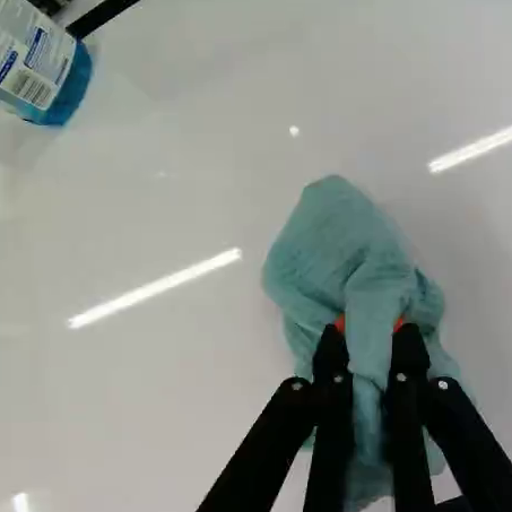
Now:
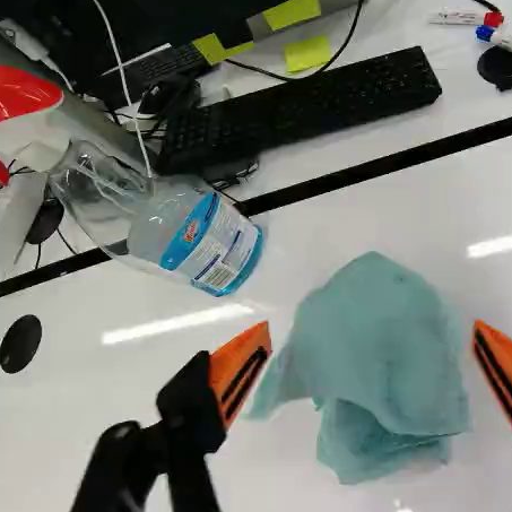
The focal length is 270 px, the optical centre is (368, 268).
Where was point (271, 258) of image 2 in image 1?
[101, 74]
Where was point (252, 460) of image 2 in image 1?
[105, 273]
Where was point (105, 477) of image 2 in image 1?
on the gripper
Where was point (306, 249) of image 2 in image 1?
[136, 53]
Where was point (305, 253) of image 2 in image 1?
[135, 58]
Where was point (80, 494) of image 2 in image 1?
on the gripper
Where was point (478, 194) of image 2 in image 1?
out of view
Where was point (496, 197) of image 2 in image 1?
out of view
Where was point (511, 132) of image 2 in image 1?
out of view
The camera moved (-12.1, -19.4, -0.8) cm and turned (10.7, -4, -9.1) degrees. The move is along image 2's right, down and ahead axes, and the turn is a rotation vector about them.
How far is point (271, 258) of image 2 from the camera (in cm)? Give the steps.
In image 1: (101, 74)
Lens distortion: too large to triangulate
Estimated depth: about 37.0 cm
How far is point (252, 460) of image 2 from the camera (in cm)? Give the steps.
In image 1: (105, 273)
Lens distortion: too large to triangulate
Estimated depth: about 29.0 cm
